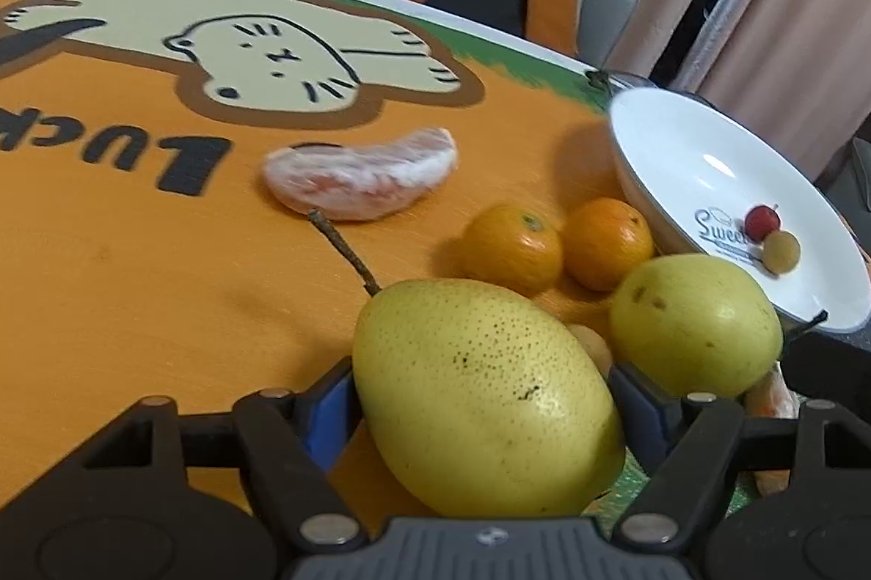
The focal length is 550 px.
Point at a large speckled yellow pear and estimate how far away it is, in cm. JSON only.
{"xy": [483, 396], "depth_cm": 11.1}
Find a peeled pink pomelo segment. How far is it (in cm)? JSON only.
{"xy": [359, 183], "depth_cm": 20.7}
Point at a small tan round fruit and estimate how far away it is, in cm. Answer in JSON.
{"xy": [781, 251], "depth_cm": 29.9}
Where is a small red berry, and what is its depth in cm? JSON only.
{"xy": [761, 221], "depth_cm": 32.0}
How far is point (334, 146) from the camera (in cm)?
23.1
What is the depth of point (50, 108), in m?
0.194
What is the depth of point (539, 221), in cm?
20.9
